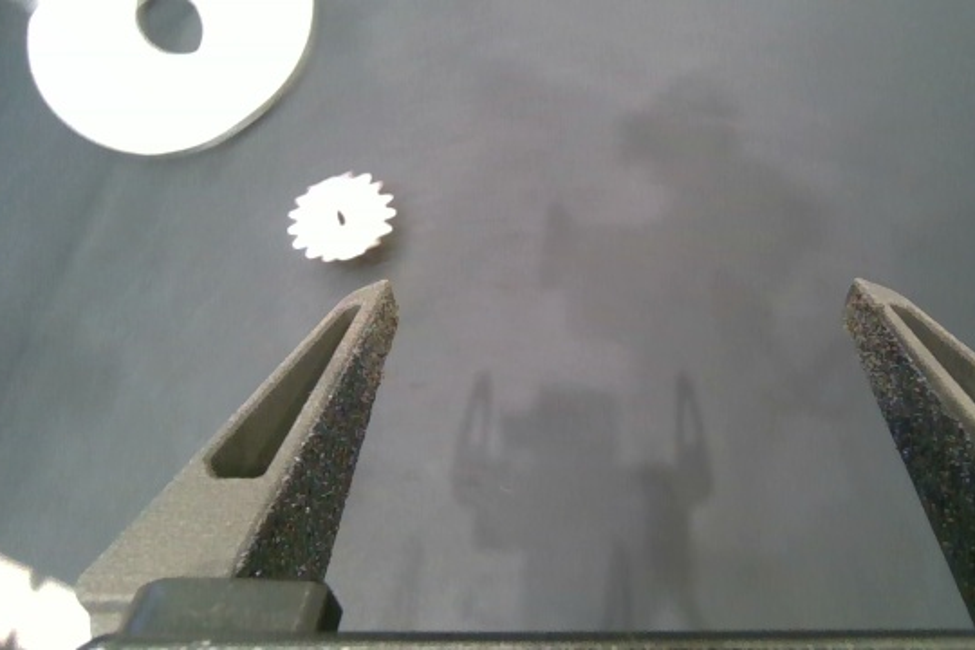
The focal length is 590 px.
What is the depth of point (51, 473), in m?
0.302
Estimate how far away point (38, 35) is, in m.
0.318
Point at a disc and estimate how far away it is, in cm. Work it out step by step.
Pixel: (251, 91)
Edge pixels: (31, 77), (295, 77)
Apparent size = 295 - 31 = 264 px
Physical size: about 14.3 cm
Depth = focal length * physical size / apparent size = 590 * 14.3 / 264 = 32.0 cm
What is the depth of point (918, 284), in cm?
31.3
